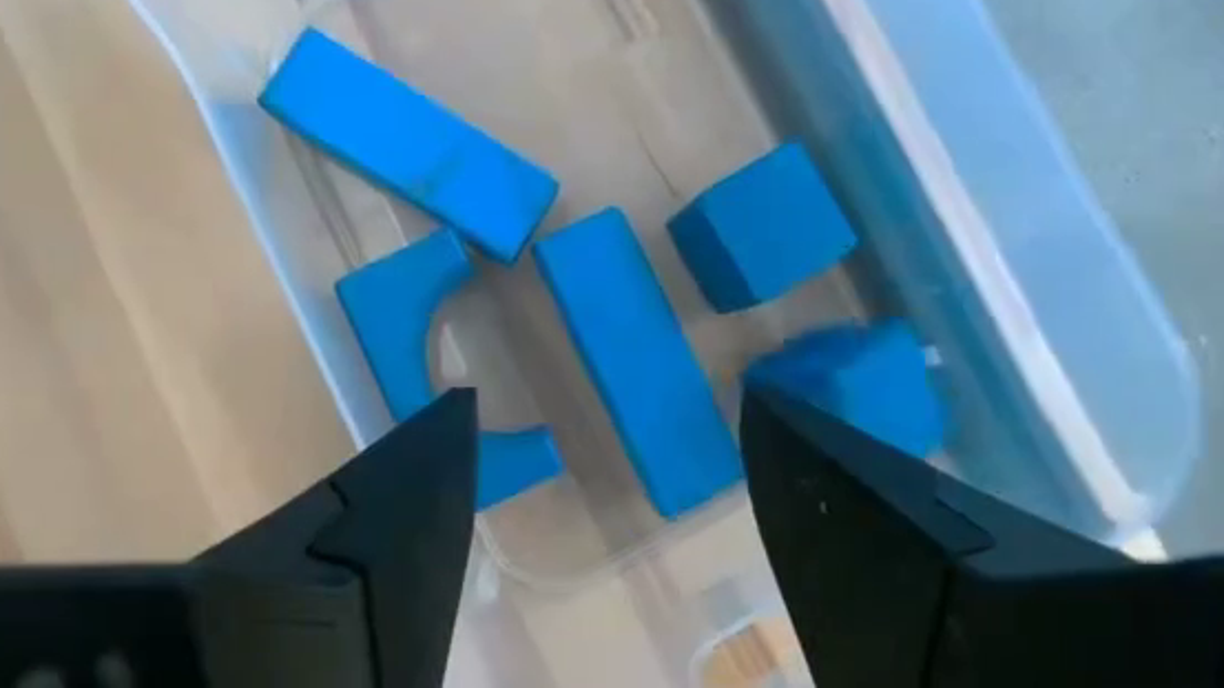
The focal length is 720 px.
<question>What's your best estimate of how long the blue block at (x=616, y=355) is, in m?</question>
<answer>0.077m</answer>
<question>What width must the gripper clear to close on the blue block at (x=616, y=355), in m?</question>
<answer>0.025m</answer>
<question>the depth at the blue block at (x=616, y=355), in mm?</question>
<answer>178mm</answer>
